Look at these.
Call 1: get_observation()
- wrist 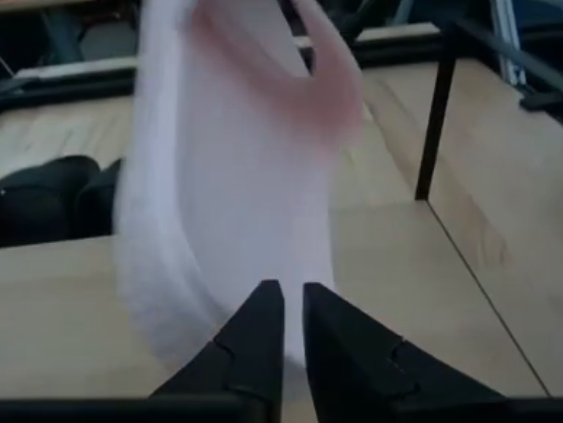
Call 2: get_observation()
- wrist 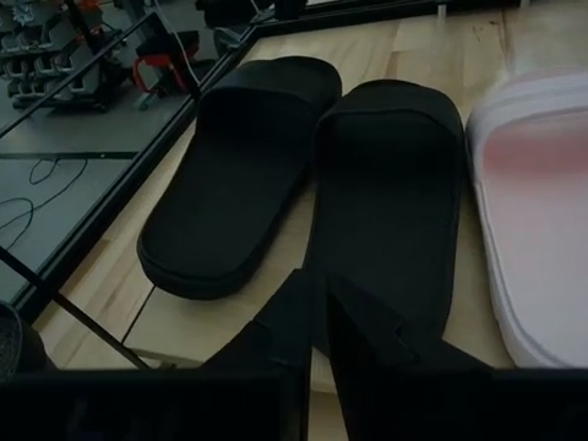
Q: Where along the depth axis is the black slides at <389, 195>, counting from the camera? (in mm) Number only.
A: 293
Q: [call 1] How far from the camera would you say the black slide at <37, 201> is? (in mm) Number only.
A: 388
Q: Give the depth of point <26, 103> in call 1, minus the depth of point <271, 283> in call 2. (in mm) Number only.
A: 444
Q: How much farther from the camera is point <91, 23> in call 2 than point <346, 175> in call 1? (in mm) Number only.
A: 2573
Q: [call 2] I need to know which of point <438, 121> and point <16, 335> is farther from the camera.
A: point <438, 121>
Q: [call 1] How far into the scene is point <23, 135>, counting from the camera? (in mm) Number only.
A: 626
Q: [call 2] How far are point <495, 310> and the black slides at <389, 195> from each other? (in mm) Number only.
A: 107
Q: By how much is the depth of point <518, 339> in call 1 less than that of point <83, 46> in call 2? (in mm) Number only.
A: 2671
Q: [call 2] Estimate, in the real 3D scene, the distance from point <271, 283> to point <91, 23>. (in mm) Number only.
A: 3594
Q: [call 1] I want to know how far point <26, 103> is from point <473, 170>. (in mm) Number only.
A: 640
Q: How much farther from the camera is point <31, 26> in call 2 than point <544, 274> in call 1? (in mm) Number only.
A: 2338
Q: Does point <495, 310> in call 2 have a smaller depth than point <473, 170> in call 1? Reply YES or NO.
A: YES
